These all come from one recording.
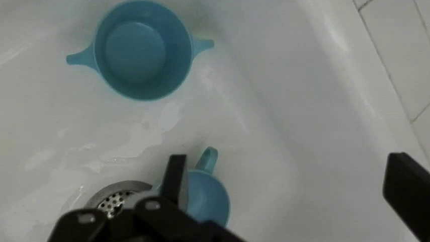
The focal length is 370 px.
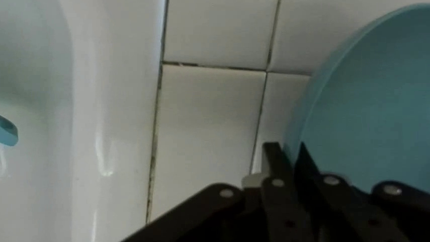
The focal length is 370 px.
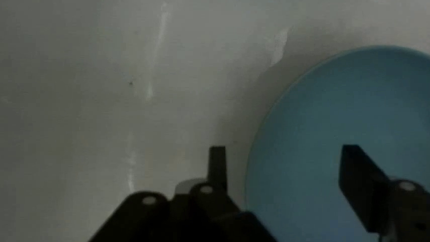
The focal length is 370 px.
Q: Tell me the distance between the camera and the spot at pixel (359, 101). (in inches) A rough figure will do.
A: 8 inches
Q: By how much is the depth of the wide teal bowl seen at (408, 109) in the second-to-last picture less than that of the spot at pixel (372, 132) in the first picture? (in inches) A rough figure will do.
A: 5 inches
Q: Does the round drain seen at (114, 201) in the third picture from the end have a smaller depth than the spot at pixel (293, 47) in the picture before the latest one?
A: nope
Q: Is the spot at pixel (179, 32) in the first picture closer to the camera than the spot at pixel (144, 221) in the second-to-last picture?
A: nope
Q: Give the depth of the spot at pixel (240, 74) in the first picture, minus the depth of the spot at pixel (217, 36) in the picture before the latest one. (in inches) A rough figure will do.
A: 11 inches
